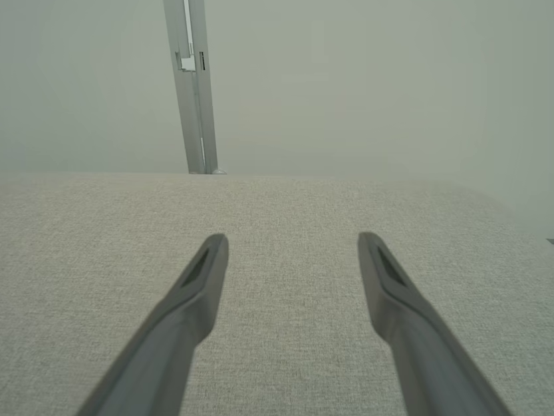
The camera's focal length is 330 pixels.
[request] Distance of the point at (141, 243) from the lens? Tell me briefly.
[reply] 12.4 inches or so.
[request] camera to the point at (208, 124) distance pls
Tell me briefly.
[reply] The depth is 29.8 inches.
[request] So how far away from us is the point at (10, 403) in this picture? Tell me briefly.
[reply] Its depth is about 7.4 inches.
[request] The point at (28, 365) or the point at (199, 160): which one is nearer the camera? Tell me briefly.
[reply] Going with the point at (28, 365).
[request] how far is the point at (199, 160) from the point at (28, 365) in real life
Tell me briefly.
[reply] Roughly 24.6 inches in a straight line.
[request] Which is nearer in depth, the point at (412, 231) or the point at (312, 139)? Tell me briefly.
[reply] It's the point at (412, 231).
